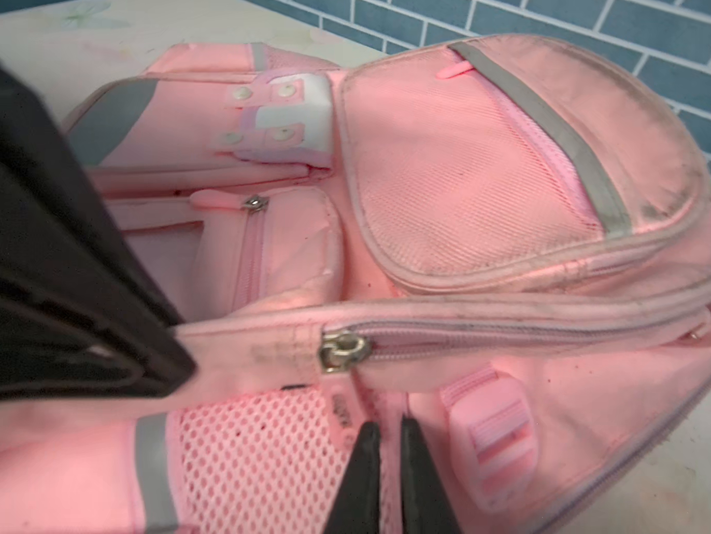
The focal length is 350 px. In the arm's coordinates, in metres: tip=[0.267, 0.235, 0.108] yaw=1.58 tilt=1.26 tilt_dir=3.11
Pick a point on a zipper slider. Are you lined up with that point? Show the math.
Zipper slider: pixel (341, 351)
Spot straight below the gripper: (380, 440)
Error right in the image ≈ -0.013 m
Error up in the image ≈ 0.017 m
Image right, in the arm's axes = (cos(yaw), sin(yaw)) = (cos(1.58), sin(1.58)) = (-0.009, 1.000)
Image up, in the arm's axes = (-sin(yaw), cos(yaw)) = (-1.000, -0.009)
Move = error right * image right + error up * image up = -0.013 * (-0.009, 1.000) + 0.017 * (-1.000, -0.009) = (-0.017, -0.013) m
Target = tip + move = (0.267, 0.235) + (-0.017, -0.013) = (0.250, 0.222) m
Length of the move = sqrt((-0.017)^2 + (-0.013)^2) = 0.021 m
Lined up (within 0.02 m)? 0.021 >= 0.02, so no
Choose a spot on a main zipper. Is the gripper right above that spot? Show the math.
Main zipper: pixel (525, 335)
Spot straight below the gripper: (380, 440)
Error right in the image ≈ 0.043 m
Error up in the image ≈ 0.025 m
Image right, in the arm's axes = (cos(yaw), sin(yaw)) = (cos(1.58), sin(1.58)) = (-0.009, 1.000)
Image up, in the arm's axes = (-sin(yaw), cos(yaw)) = (-1.000, -0.009)
Move = error right * image right + error up * image up = 0.043 * (-0.009, 1.000) + 0.025 * (-1.000, -0.009) = (-0.025, 0.043) m
Target = tip + move = (0.267, 0.235) + (-0.025, 0.043) = (0.242, 0.278) m
Length of the move = sqrt((-0.025)^2 + 0.043^2) = 0.050 m
Lined up (within 0.02 m)? 0.050 >= 0.02, so no
